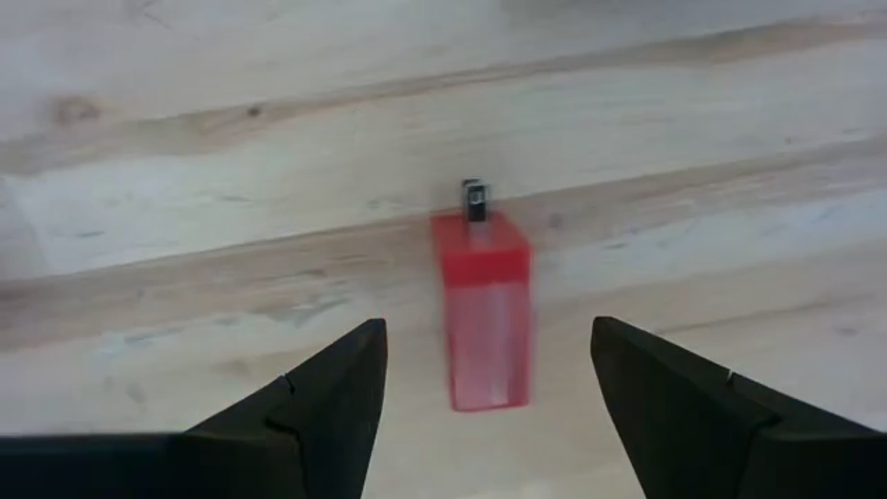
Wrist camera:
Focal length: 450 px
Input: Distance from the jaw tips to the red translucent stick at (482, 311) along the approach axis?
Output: 24 millimeters
